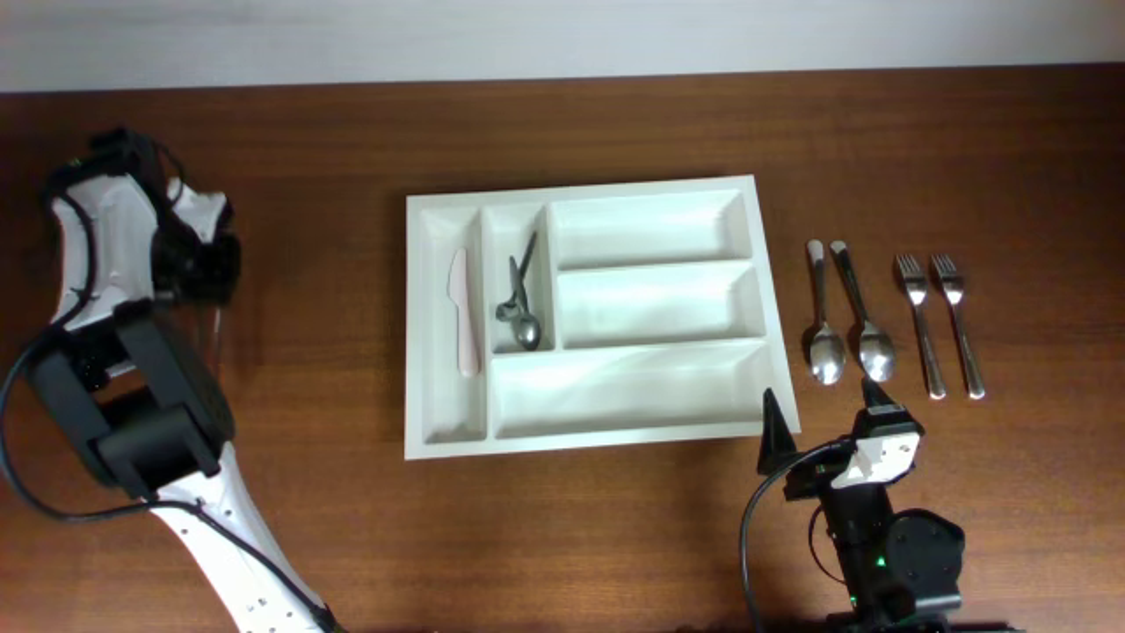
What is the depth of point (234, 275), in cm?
84.3
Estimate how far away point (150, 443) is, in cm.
56.9
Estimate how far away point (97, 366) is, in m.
0.576
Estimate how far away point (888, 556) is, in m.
0.598
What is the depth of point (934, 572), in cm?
59.1
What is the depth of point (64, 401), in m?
0.542
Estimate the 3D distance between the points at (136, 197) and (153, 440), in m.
0.220
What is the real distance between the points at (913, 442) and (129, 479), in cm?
65.0
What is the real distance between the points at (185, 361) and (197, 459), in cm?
7.4
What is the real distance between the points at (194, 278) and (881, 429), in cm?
70.3
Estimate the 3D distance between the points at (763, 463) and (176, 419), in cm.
49.8
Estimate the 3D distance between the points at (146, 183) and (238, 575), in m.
0.348
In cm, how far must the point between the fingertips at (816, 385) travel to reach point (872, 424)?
6.5
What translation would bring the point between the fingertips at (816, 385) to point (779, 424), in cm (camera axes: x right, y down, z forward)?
-4.8, 3.1, -4.5
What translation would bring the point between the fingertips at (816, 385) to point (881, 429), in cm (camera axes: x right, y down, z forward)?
6.1, 4.2, -0.4
